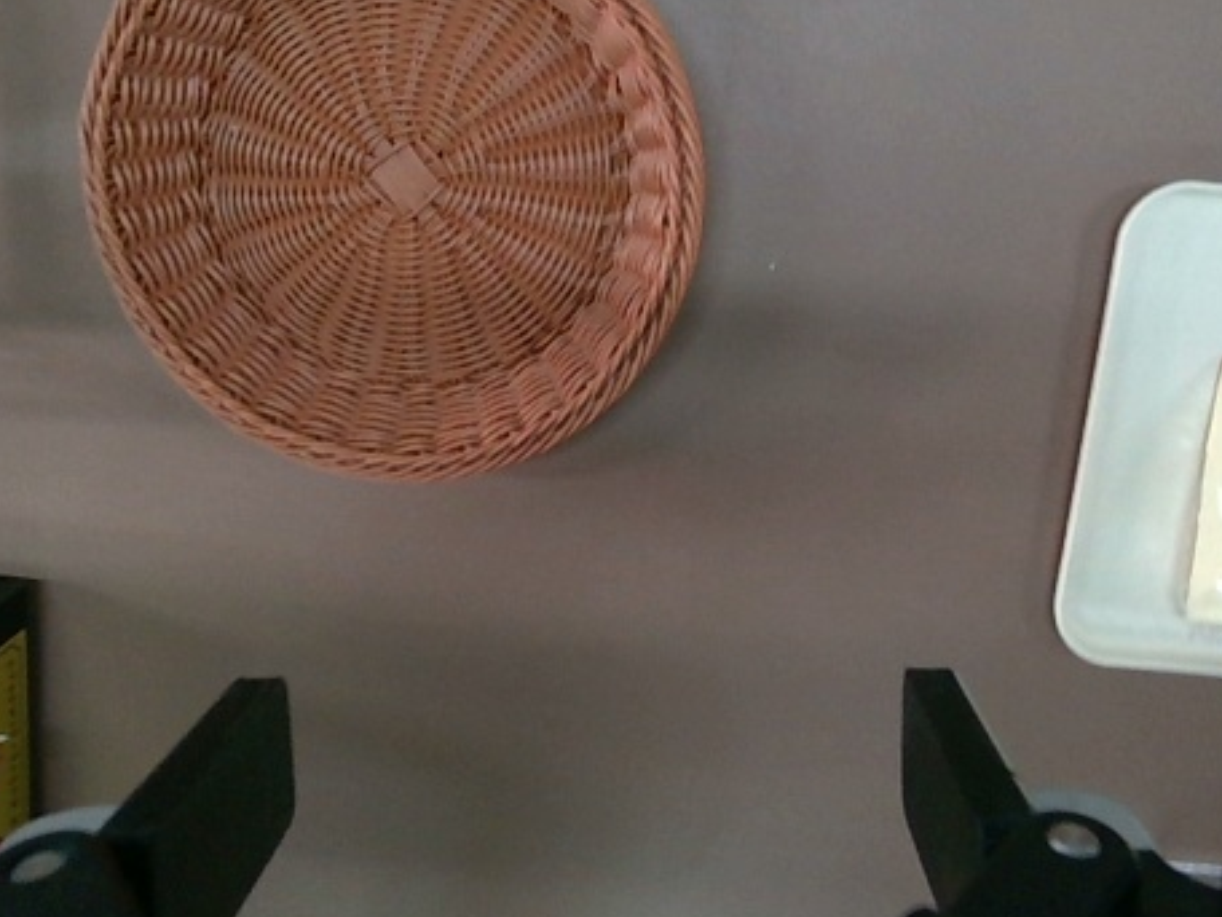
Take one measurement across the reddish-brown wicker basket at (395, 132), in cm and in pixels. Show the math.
True size ~ 29.1 cm
Edges: (87, 166), (700, 166)
Apparent size = 700 - 87 = 613 px
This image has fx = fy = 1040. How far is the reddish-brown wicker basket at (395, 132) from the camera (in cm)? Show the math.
Distance from the camera = focal length * true size / apparent size = 1040 * 29.1 / 613 = 49.4 cm
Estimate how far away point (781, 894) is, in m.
0.614
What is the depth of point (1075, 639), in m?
0.569
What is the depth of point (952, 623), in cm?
57.7
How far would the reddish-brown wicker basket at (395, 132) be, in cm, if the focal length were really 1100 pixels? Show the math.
Distance from the camera = focal length * true size / apparent size = 1100 * 29.1 / 613 = 52.2 cm
